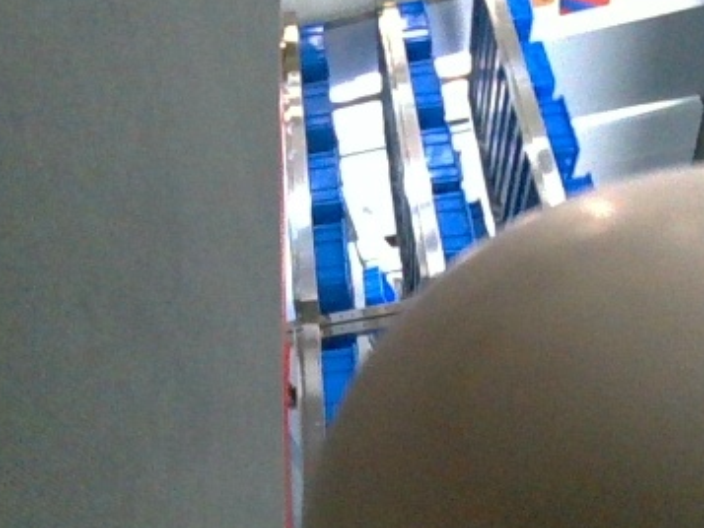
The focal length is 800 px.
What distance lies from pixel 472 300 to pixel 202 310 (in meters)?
0.54

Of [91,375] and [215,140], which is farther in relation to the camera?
[215,140]

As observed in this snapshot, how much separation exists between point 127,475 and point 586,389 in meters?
0.39

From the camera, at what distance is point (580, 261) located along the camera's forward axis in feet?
0.24

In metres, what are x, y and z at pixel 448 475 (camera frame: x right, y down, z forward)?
(0.008, 0.018, 0.067)

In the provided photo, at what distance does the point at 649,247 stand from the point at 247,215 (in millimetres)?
729

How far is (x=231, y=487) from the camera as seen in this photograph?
1.989 ft

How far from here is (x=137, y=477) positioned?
16.95 inches

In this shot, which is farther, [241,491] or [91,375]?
[241,491]

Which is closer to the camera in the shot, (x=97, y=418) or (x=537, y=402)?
(x=537, y=402)

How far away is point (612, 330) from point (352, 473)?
0.03 meters

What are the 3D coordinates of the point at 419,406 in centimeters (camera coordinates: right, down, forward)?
(0.6, 1.3, 7.3)

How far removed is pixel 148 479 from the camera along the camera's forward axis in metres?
0.45

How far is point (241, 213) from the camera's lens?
2.500ft

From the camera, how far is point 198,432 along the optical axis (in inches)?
21.69

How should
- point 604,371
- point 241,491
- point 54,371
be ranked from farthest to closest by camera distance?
1. point 241,491
2. point 54,371
3. point 604,371

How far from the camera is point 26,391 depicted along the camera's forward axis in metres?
0.33

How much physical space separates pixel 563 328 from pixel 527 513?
0.02 m

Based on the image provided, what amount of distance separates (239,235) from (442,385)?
690mm

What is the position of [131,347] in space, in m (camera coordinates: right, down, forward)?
(-0.128, 0.049, 0.454)

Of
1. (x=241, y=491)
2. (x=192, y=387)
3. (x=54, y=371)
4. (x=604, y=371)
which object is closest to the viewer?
(x=604, y=371)

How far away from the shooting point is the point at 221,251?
68.2 cm

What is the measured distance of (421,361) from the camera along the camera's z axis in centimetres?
7.5
